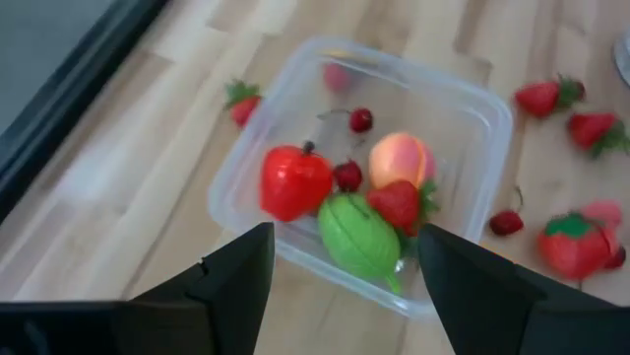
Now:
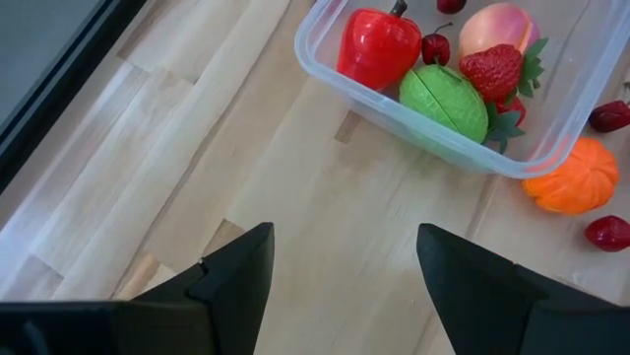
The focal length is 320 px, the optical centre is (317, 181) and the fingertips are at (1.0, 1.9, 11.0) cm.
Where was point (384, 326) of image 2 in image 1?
out of view
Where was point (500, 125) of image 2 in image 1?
[411, 246]
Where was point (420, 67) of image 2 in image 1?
[334, 199]
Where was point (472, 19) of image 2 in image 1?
[378, 146]
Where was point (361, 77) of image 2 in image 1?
[282, 209]
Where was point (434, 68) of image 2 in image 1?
[346, 203]
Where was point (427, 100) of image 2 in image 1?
[341, 236]
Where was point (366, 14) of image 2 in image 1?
[280, 153]
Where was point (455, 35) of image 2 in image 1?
[365, 157]
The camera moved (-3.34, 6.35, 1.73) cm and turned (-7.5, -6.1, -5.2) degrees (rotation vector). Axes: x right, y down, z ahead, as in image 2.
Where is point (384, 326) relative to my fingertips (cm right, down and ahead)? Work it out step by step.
Same point in image 1: out of view, so can't triangulate
Estimated depth ~ 22.0 cm
Right of the camera = (x - centre x) * depth / focal length = (384 - 317) * 22.0 / 320 = 4.6 cm
Down from the camera = (y - centre y) * depth / focal length = (326 - 181) * 22.0 / 320 = 10.0 cm
Offset = (right, down, depth) - fingertips = (4.6, 10.0, 22.0) - (1.0, 1.9, 11.0) = (3.6, 8.1, 11.0) cm
Between the fingers? no
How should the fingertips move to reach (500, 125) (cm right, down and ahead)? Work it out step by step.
Same point in image 1: (411, 246)
Lens distortion: small
Corrected for the turn = (411, 246) rotated by (7.5, 6.1, 5.2) degrees = (442, 215)
Shift in y = 215 - 125 = 90 px
Pixels from centre = 215 - 181 = 34 px
Depth = (focal length * move down - pixels from centre * move ahead) / shift = (320 * 6.35 - 34 * 1.73) / 90 = (2032 - 58.82) / 90 = 1973.18 / 90 = 21.9 cm
Right of the camera ~ 12.7 cm
Down from the camera ~ -3.8 cm
Offset = (right, down, depth) - fingertips = (12.7, -3.8, 21.9) - (1.0, 1.9, 11.0) = (11.7, -5.7, 10.9) cm
Between the fingers? no
